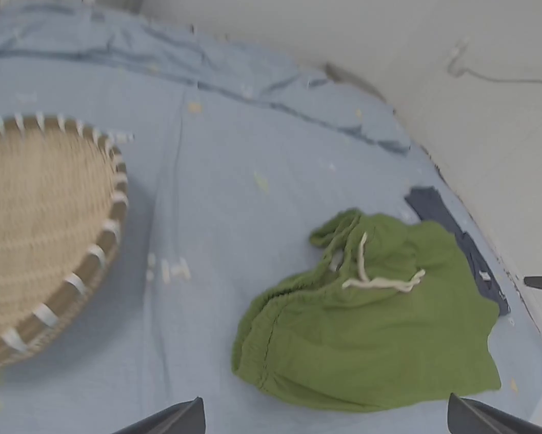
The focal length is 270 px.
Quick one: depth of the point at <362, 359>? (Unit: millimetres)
~266 millimetres
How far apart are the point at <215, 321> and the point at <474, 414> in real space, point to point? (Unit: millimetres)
~243 millimetres
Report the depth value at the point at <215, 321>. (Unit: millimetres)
~259 millimetres
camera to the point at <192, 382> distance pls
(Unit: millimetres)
~208 millimetres
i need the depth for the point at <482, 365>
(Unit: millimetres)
~338 millimetres
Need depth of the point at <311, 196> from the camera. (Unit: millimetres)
~483 millimetres
